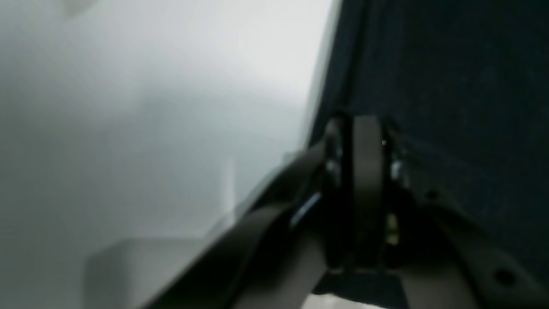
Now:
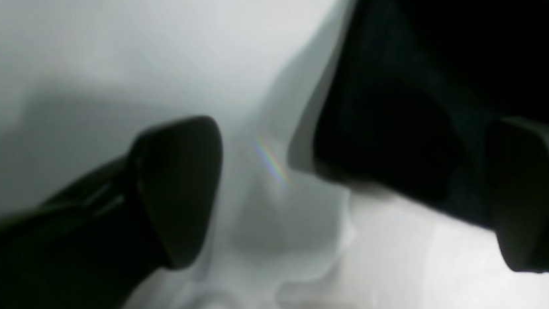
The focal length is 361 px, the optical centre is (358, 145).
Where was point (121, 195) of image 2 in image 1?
on the gripper
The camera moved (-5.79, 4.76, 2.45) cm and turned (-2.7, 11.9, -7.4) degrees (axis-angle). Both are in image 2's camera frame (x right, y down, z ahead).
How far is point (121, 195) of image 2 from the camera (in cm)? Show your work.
In image 1: it moves with the camera, so can't triangulate
Depth by eye ≈ 6.6 cm
